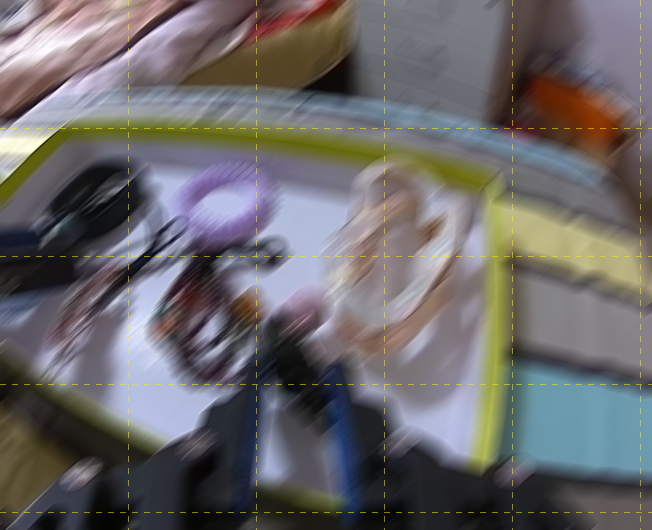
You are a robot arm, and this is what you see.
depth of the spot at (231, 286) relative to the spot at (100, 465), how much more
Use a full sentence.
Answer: The spot at (231, 286) is farther from the camera than the spot at (100, 465) by 2.0 inches.
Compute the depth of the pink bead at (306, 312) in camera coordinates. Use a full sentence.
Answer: Judging by eye, the pink bead at (306, 312) is 5.0 inches from the camera.
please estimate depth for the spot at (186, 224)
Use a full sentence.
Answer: The spot at (186, 224) lies at roughly 7.0 inches from the camera.
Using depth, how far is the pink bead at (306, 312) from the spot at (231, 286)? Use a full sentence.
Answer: The straight-line distance between the pink bead at (306, 312) and the spot at (231, 286) is 2.0 inches.
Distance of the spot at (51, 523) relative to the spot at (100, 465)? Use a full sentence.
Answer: Measured in 3D, the distance from the spot at (100, 465) to the spot at (51, 523) is 3.1 inches.
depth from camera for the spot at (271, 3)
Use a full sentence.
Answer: The camera sees the spot at (271, 3) at a depth of 29.8 inches.
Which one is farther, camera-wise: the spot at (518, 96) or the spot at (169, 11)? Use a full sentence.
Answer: Checking the spot at (518, 96) against the spot at (169, 11), the farther from the camera turns out to be the spot at (518, 96).
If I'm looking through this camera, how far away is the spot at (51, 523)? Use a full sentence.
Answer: The distance between the lens and the spot at (51, 523) is 1.8 inches.
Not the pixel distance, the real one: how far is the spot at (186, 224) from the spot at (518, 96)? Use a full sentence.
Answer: In the real scene, the spot at (186, 224) and the spot at (518, 96) are separated by 38.1 inches, point to point.
